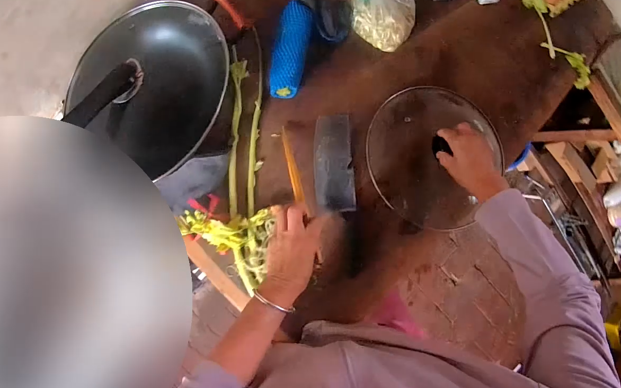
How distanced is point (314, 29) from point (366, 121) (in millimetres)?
200

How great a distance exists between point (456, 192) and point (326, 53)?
357 millimetres

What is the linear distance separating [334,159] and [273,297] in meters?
0.256

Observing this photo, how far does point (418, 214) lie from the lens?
57.2 cm

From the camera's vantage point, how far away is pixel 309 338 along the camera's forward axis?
53.9cm

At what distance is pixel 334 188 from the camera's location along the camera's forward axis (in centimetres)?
55.0

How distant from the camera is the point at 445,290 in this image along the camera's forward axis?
125.4 cm

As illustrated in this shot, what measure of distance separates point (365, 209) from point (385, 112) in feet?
0.583

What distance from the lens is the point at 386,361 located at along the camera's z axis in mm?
314

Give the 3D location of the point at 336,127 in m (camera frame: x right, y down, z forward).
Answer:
(0.044, -0.115, 0.555)

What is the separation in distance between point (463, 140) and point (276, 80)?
0.319 m

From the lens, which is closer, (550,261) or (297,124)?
(550,261)

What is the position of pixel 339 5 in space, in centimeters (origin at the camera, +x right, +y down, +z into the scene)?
(4.6, -36.9, 56.0)

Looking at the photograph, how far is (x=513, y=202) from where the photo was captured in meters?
0.352

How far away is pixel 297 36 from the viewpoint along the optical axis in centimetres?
52.6

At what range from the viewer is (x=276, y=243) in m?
0.437

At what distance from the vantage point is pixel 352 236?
0.557 m

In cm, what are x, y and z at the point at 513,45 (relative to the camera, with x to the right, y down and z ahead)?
(44.4, -34.6, 57.5)

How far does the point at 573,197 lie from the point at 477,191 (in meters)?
1.467
